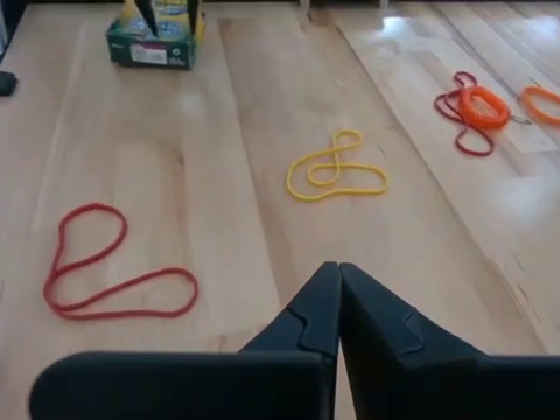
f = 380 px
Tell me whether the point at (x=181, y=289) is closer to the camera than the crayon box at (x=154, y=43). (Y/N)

Y

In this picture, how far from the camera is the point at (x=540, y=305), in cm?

It's 21.7 cm away.

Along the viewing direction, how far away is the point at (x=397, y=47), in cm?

About 41.8 cm from the camera.

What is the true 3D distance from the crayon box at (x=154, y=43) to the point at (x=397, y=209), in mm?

Just about 258 mm.

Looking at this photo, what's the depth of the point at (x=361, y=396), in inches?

Close to 3.0 in.

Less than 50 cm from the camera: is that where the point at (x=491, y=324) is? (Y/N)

Y

